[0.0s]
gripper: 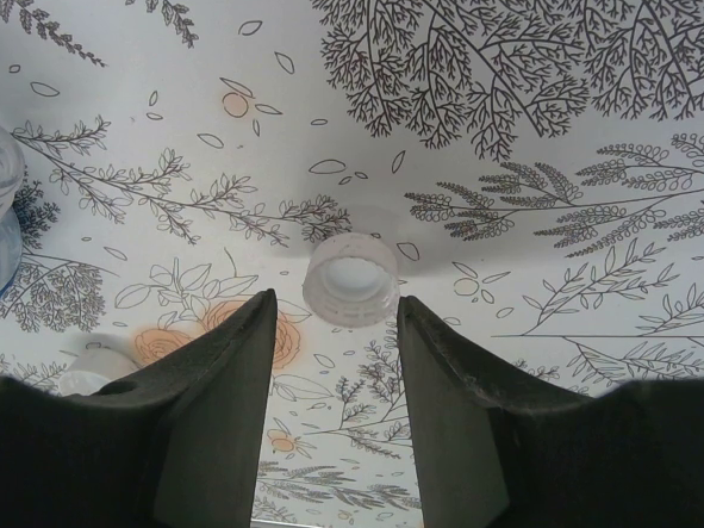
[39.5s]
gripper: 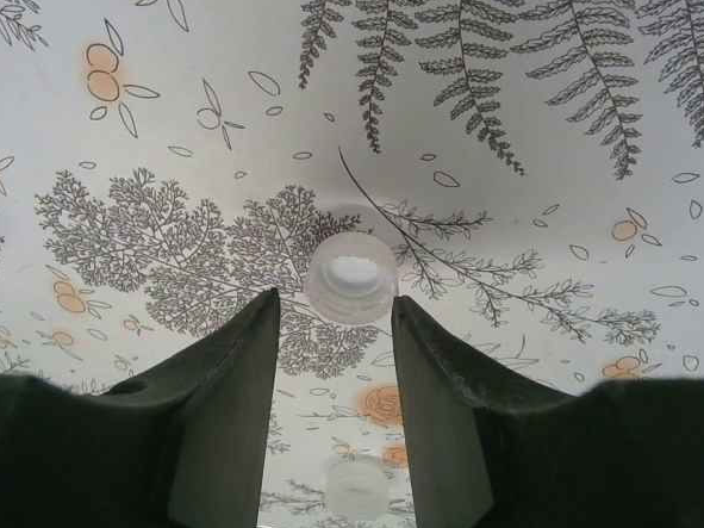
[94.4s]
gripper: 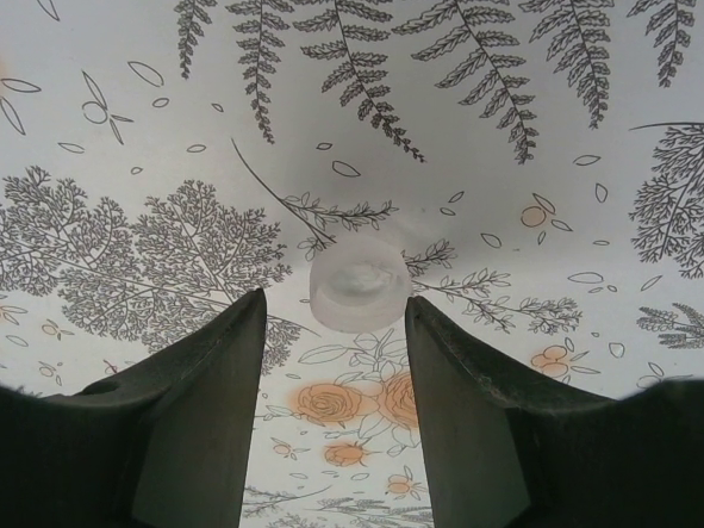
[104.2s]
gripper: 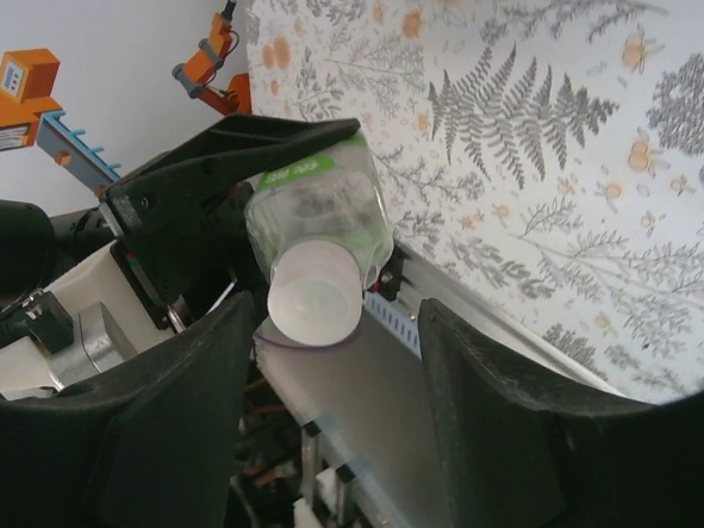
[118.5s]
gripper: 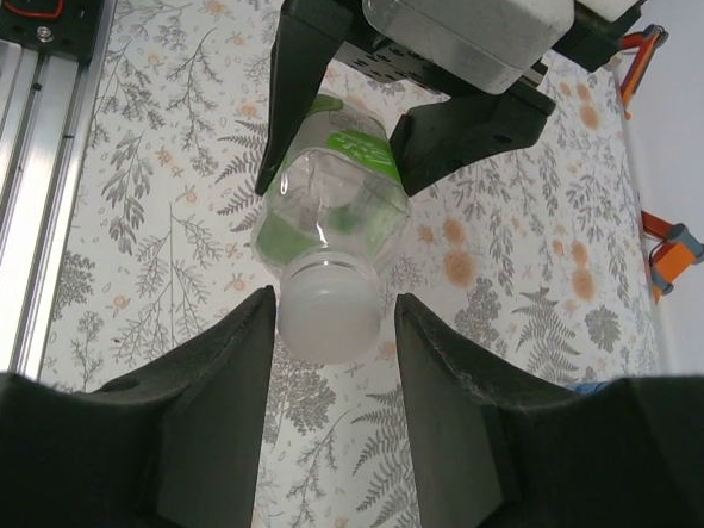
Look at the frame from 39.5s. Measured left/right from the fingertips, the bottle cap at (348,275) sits 0.004 m right.
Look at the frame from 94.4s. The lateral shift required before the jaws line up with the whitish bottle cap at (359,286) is 0.008 m right.
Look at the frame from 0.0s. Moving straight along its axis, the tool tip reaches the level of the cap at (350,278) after 0.008 m.
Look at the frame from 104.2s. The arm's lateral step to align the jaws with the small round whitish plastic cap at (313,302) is 0.007 m left.
